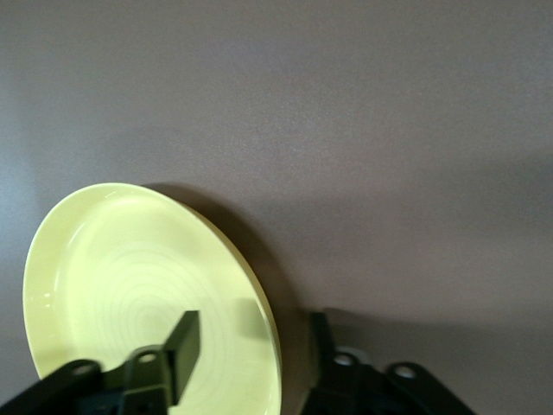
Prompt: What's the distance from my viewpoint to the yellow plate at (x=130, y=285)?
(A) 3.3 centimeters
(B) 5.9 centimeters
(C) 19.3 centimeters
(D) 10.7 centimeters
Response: C

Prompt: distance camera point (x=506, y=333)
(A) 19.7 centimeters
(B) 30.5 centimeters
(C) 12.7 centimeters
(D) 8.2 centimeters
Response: C

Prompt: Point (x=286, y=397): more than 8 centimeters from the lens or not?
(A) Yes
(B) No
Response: A

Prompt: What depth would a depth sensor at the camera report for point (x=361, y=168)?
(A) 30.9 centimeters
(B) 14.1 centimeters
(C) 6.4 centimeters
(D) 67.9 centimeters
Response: B

